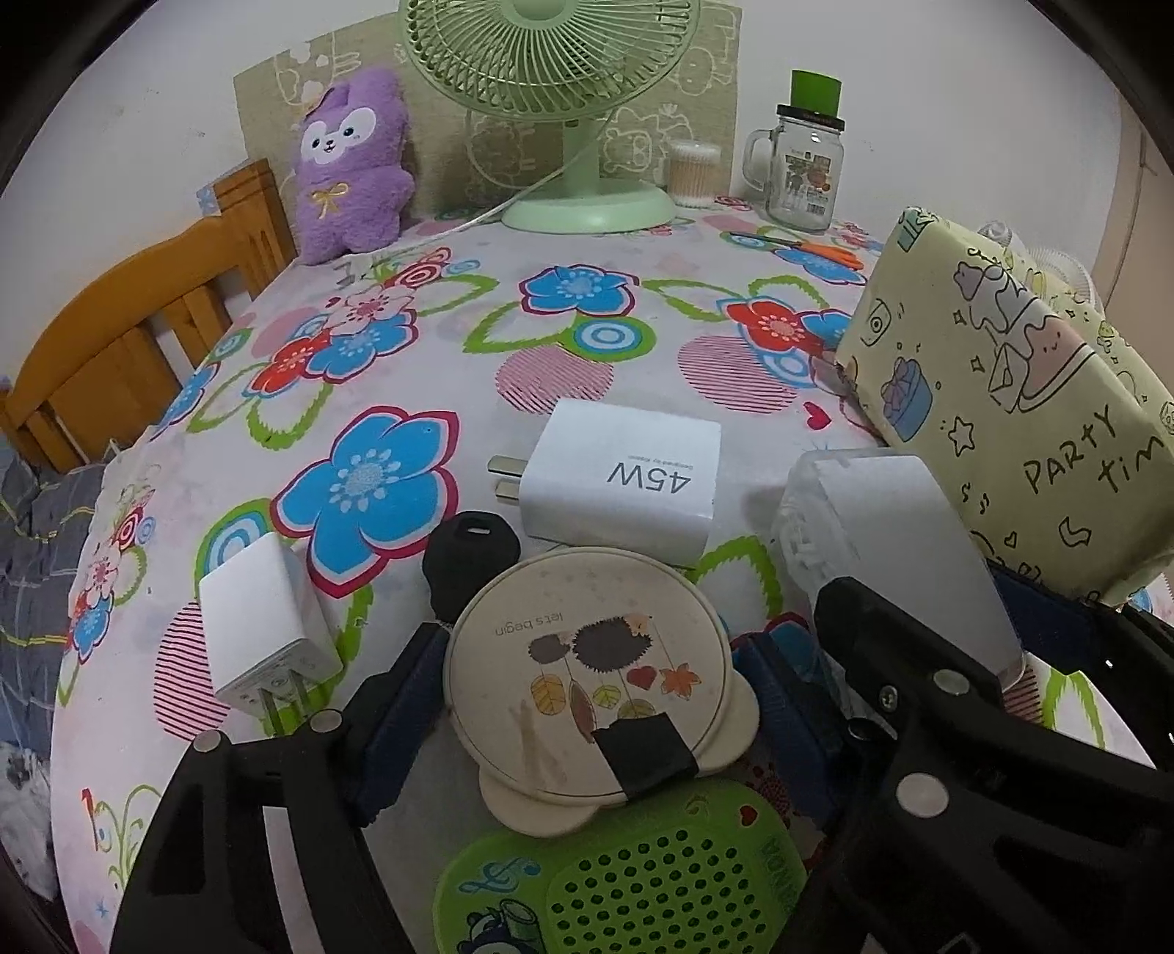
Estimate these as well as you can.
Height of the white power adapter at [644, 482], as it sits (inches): 1.0
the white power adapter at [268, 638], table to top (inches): 1.0
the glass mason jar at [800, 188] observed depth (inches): 13.1
